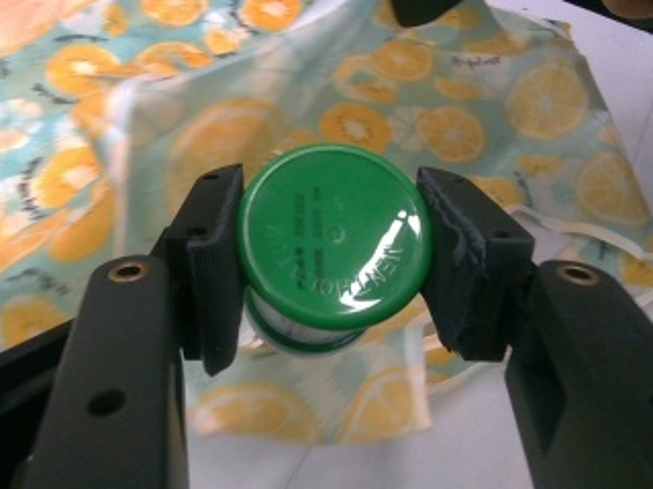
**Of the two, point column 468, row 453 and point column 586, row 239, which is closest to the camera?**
Point column 468, row 453

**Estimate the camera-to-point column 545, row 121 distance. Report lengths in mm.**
306 mm

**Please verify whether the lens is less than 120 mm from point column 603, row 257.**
No

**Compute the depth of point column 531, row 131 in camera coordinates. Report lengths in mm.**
309 mm

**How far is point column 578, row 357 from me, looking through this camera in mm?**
57 mm

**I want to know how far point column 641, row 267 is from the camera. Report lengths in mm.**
265 mm

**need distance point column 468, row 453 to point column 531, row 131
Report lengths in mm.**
213 mm

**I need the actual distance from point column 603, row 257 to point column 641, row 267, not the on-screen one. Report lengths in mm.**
20 mm

